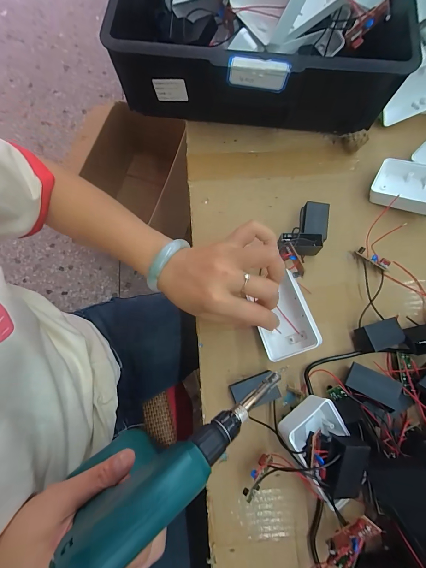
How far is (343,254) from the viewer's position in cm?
34.6

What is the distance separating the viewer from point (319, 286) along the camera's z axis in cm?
33.6

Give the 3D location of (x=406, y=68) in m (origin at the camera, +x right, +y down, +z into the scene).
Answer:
(0.199, -0.222, 0.281)

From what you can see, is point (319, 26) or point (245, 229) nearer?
point (245, 229)

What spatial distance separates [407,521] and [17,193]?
1.518 feet

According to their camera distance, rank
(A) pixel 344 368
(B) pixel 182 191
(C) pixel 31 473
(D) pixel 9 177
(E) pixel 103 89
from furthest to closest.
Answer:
1. (E) pixel 103 89
2. (B) pixel 182 191
3. (A) pixel 344 368
4. (D) pixel 9 177
5. (C) pixel 31 473

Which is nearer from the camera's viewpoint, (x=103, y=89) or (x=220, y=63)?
(x=220, y=63)

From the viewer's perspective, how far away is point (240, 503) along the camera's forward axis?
0.280 metres

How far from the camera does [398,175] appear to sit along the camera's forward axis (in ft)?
1.196

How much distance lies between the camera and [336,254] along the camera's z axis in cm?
34.6

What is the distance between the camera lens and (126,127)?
3.569 ft

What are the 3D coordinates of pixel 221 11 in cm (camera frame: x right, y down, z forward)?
(1.0, -32.7, 32.8)

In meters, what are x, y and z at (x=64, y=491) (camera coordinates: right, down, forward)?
(-0.110, 0.154, 0.203)

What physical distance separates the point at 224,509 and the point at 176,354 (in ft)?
0.824

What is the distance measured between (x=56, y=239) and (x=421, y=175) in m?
1.227

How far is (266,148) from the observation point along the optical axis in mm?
383

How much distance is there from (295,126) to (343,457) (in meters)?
0.401

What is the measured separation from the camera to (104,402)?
344 millimetres

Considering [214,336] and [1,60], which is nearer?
[214,336]

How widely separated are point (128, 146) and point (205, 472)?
1.237m

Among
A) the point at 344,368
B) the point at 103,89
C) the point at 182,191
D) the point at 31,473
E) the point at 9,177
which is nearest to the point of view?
the point at 31,473

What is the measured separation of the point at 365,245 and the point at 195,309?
232 mm

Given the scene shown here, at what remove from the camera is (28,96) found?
1.331m
